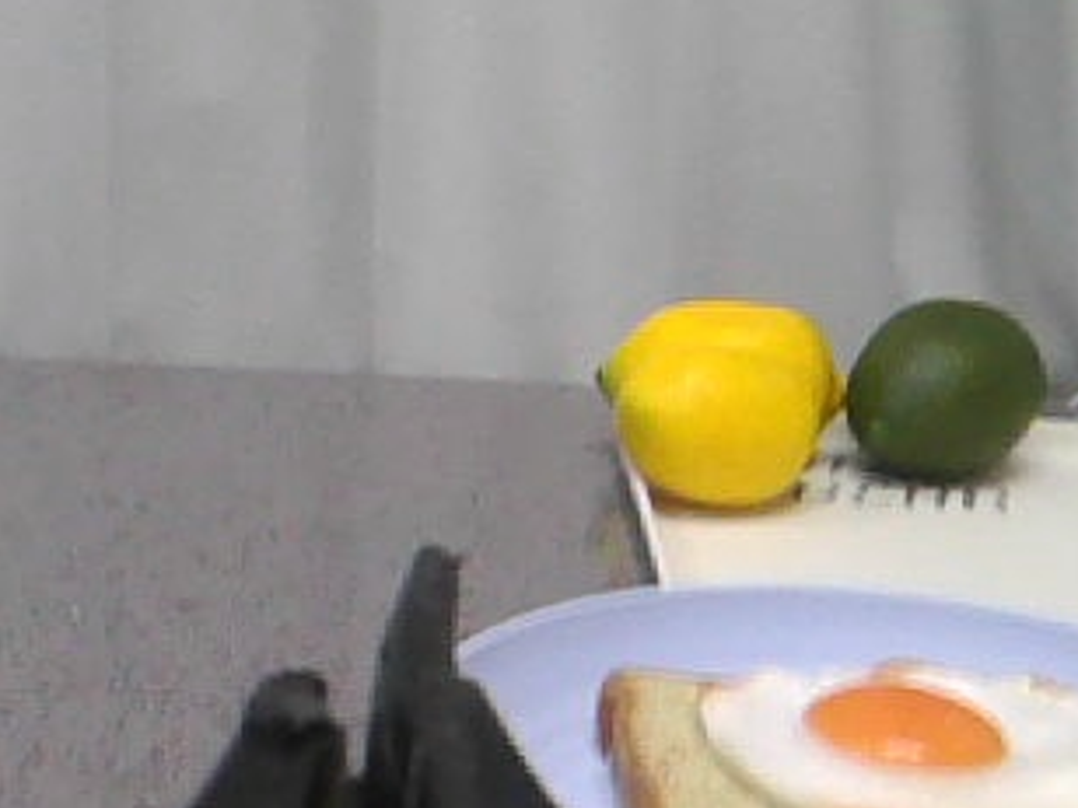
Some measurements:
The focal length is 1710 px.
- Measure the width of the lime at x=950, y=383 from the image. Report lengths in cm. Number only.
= 7.0
